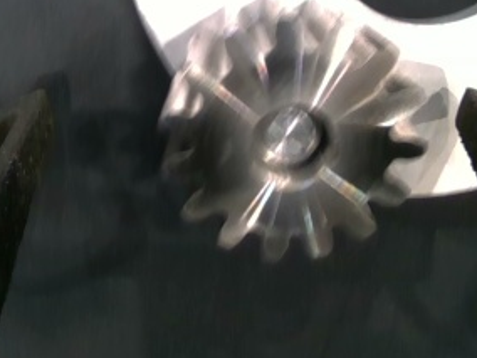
A grasp on the smaller gear at (294, 100) requires a jaw opening of about 0.044 m.
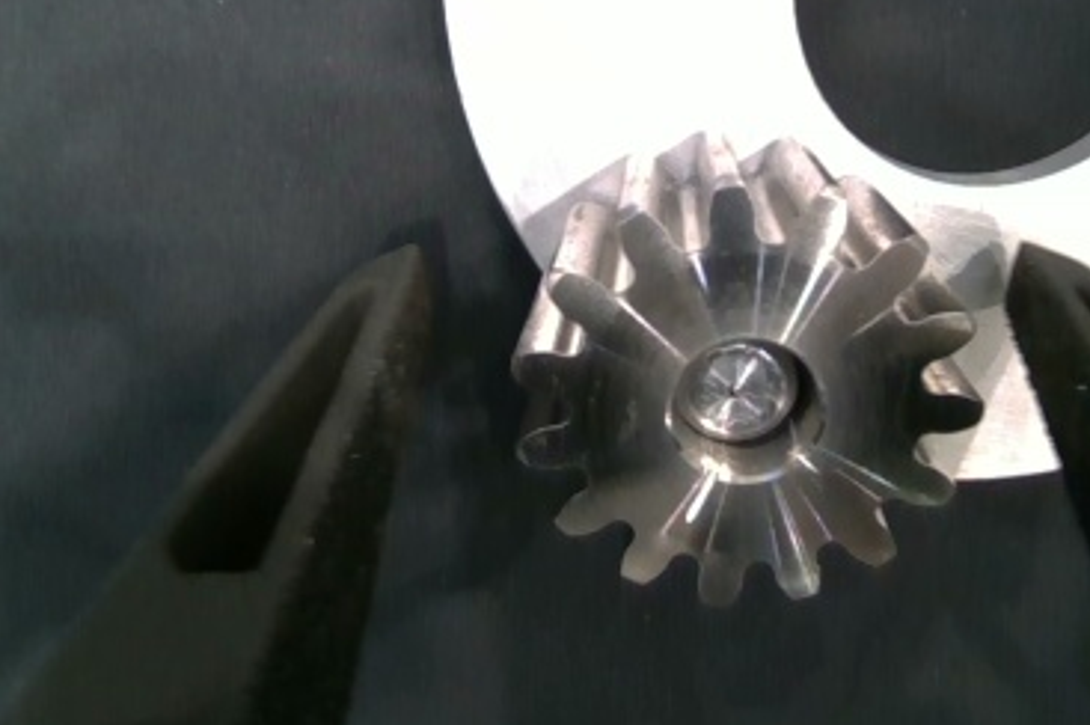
A grasp on the larger gear at (743, 334) requires a jaw opening of about 0.047 m.
